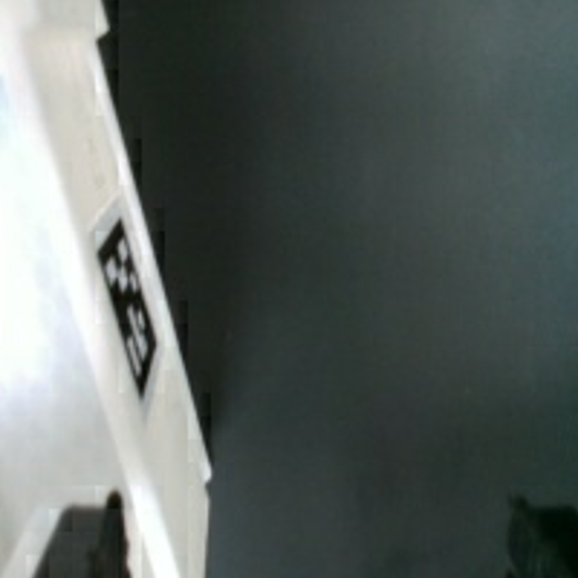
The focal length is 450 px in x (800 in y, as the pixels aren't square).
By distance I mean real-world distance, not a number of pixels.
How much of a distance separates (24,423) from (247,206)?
7.3cm

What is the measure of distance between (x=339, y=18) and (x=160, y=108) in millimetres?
50

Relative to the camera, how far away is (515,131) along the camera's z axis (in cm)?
13.4

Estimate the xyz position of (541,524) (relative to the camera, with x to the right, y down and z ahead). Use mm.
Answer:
(43, 23, 78)

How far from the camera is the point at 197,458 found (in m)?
0.133

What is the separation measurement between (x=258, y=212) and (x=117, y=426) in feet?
0.180

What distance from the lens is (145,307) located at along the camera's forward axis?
0.369ft

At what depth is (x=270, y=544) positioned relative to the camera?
0.481ft

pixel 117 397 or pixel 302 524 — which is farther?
pixel 302 524

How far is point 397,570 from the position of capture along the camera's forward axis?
0.153 metres

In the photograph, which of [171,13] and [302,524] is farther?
[302,524]

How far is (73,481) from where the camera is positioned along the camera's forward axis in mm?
135

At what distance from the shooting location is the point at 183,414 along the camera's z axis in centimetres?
12.7

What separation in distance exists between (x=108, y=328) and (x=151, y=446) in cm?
1.9

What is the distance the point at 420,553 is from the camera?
153 mm

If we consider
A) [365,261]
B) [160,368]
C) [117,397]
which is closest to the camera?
[117,397]

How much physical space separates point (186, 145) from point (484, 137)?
0.278ft

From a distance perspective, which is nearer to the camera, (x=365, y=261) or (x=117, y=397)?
(x=117, y=397)

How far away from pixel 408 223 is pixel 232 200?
52mm

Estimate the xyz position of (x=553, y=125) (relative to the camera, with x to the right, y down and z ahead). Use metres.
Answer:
(0.077, -0.027, 0.135)

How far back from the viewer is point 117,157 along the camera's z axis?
11.7 centimetres

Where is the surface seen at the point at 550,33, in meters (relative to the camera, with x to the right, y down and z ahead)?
(0.074, -0.041, 0.130)

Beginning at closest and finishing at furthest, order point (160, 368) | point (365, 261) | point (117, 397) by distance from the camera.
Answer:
point (117, 397), point (160, 368), point (365, 261)
